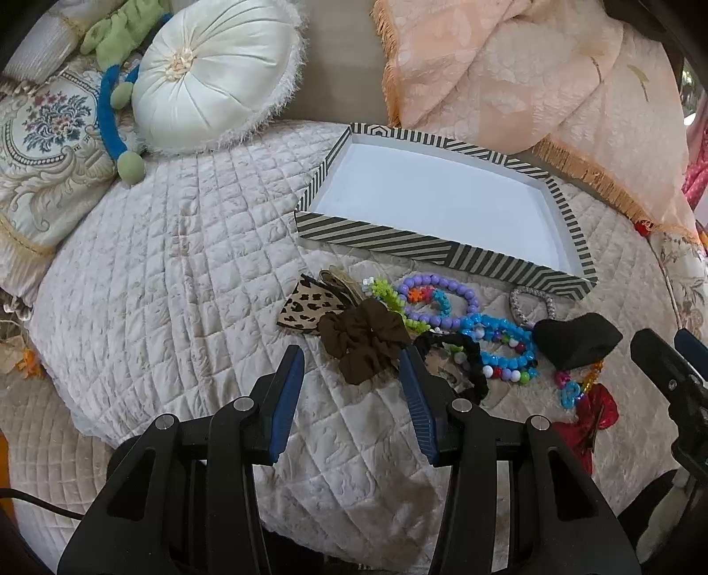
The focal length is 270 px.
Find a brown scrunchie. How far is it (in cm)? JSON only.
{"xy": [363, 335], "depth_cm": 16.9}
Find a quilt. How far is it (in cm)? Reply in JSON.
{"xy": [176, 265], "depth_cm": 25.0}
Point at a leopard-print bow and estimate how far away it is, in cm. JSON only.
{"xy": [309, 307], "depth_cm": 21.8}
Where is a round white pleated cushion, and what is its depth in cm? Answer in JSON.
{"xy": [212, 74], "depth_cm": 30.0}
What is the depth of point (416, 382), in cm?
9.2
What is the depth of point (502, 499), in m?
0.134
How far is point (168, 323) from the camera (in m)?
0.212
